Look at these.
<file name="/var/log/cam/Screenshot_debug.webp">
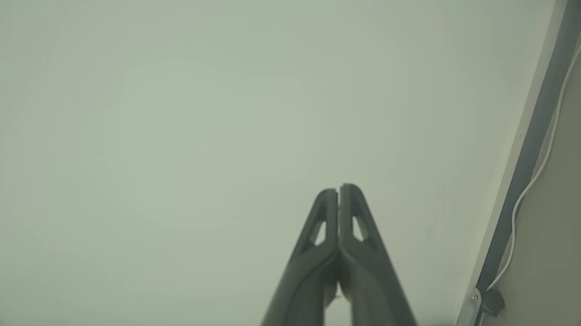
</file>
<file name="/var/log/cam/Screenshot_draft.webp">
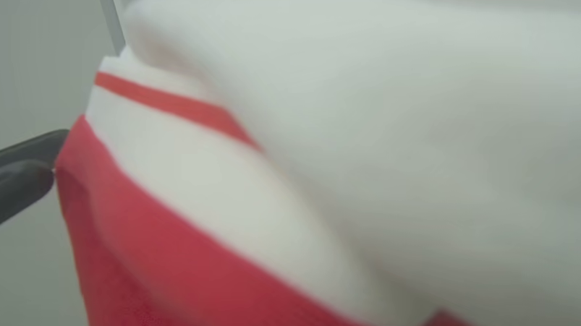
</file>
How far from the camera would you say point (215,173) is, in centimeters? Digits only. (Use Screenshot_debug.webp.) 75.4
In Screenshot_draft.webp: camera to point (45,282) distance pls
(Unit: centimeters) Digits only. 74.3
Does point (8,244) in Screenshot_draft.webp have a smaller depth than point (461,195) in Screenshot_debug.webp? Yes.
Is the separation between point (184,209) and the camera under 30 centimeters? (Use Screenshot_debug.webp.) No.
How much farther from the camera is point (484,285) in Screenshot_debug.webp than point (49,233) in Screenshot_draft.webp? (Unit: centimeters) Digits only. 17.2
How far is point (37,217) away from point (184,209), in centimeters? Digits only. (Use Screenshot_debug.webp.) 30.2
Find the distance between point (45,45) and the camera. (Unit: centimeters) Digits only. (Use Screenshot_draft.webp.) 62.7
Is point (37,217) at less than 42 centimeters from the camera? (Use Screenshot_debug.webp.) No.
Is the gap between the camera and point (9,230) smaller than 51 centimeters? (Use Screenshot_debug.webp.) No.
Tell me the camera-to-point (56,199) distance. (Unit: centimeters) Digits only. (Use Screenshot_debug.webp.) 78.3
